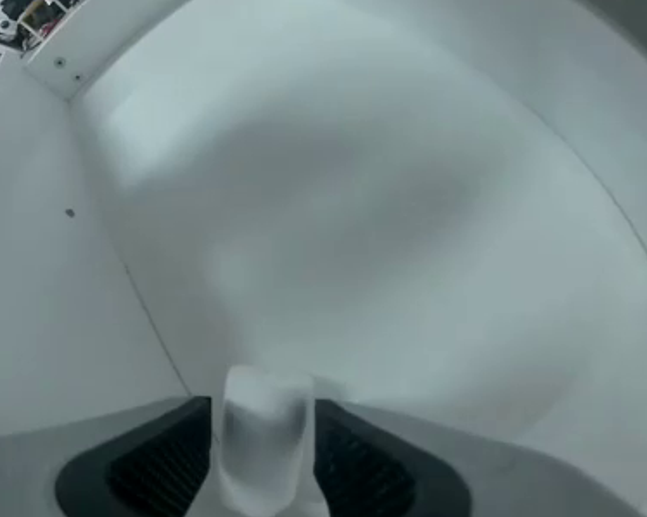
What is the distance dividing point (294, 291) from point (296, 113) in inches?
4.33

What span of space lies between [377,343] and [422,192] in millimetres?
79

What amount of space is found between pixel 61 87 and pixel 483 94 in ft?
1.43

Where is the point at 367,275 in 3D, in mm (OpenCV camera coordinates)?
(22, 8, 130)

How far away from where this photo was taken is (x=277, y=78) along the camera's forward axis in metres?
0.16

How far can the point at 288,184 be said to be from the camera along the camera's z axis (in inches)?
5.67

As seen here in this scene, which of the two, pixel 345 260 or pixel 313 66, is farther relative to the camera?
pixel 313 66

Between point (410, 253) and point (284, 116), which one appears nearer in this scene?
point (410, 253)

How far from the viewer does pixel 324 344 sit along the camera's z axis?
0.13 m

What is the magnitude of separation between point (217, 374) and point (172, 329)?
3.9 cm

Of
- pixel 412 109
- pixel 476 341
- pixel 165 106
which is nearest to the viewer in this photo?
pixel 476 341

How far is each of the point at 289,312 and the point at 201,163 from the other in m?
0.11

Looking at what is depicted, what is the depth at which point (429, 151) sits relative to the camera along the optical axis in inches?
5.47

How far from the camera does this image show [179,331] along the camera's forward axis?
0.438ft

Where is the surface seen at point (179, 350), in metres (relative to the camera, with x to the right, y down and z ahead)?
(-0.082, 0.054, 0.132)

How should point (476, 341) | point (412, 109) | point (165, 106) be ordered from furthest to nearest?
1. point (165, 106)
2. point (412, 109)
3. point (476, 341)

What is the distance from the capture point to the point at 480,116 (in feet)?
0.46

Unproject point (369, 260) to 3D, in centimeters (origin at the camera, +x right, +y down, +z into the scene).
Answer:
(2.3, 0.1, 13.2)

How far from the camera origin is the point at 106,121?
0.591 feet

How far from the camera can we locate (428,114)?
0.472 feet

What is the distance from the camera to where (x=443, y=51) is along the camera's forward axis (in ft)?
0.49

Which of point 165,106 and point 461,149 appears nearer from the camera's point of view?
point 461,149

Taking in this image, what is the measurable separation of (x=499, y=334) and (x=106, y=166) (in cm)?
29.4
